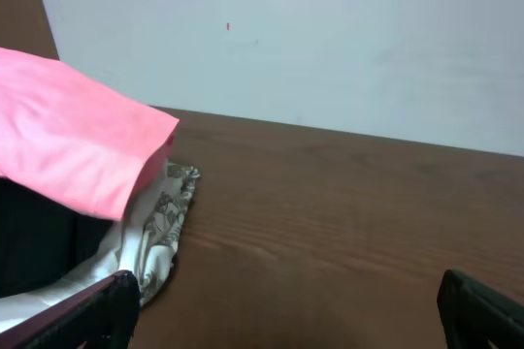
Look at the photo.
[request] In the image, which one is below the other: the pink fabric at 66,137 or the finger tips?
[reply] The finger tips appear below the pink fabric at 66,137 in the image.
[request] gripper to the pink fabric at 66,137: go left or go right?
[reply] Left, that's it.
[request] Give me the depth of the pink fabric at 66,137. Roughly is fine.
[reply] Around 9 inches.
